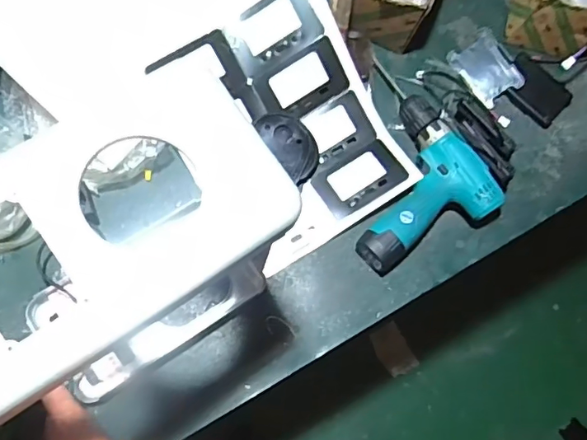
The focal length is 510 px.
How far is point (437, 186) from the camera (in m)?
0.63
